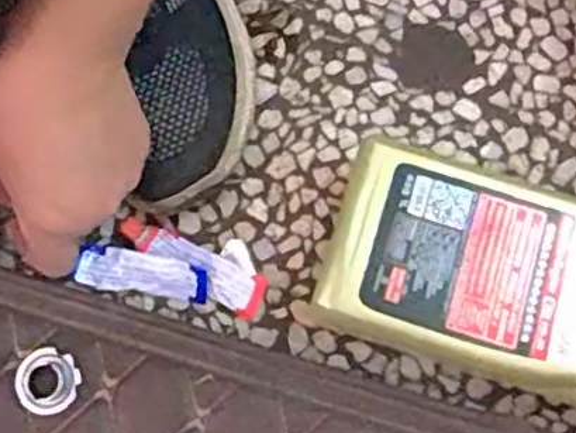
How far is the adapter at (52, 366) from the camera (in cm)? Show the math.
Opposite edges: (47, 346), (47, 416)
True size ≈ 3.6 cm
Apparent size = 416 - 346 = 70 px
Focal length ≈ 850 px
Depth = focal length · true size / apparent size = 850 · 3.6 / 70 = 43.7 cm
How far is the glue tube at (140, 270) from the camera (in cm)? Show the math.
Opposite edges: (76, 264), (208, 282)
True size ≈ 7.2 cm
Apparent size = √((208 - 76)² + (282 - 264)²) = 133 px
Depth = focal length · true size / apparent size = 850 · 7.2 / 133 = 46.0 cm
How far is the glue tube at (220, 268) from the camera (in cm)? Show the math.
Opposite edges: (121, 220), (260, 312)
True size ≈ 9.1 cm
Apparent size = √((260 - 121)² + (312 - 220)²) = 167 px
Depth = focal length · true size / apparent size = 850 · 9.1 / 167 = 46.3 cm
